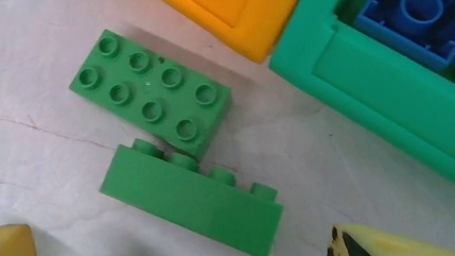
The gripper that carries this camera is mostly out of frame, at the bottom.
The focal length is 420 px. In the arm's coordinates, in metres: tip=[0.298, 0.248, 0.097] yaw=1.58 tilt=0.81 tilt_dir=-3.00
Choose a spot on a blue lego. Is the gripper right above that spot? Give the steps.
Blue lego: at (423, 10)
Spot straight below the gripper: (208, 242)
Gap right in the image ≈ 0.081 m
Gap up in the image ≈ 0.075 m
Image right, in the arm's axes = (cos(yaw), sin(yaw)) = (cos(1.58), sin(1.58)) = (-0.009, 1.000)
Image up, in the arm's axes = (-sin(yaw), cos(yaw)) = (-1.000, -0.009)
Move = gap right × image right + gap up × image up = 0.081 × (-0.009, 1.000) + 0.075 × (-1.000, -0.009) = (-0.076, 0.080) m
Goal = tip + move = (0.298, 0.248) + (-0.076, 0.080) = (0.222, 0.328) m
Distance to move = √((-0.076)² + 0.080²) = 0.110 m
Lined up (within 0.02 m)? 0.110 ≥ 0.02, so no
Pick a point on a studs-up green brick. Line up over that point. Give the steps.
Studs-up green brick: at (173, 102)
Spot straight below the gripper: (208, 242)
Gap right in the image ≈ -0.012 m
Gap up in the image ≈ 0.054 m
Image right, in the arm's axes = (cos(yaw), sin(yaw)) = (cos(1.58), sin(1.58)) = (-0.009, 1.000)
Image up, in the arm's axes = (-sin(yaw), cos(yaw)) = (-1.000, -0.009)
Move = gap right × image right + gap up × image up = -0.012 × (-0.009, 1.000) + 0.054 × (-1.000, -0.009) = (-0.054, -0.012) m
Goal = tip + move = (0.298, 0.248) + (-0.054, -0.012) = (0.244, 0.236) m
Distance to move = √((-0.054)² + (-0.012)²) = 0.055 m
Lined up already (within 0.02 m)? 0.055 ≥ 0.02, so no
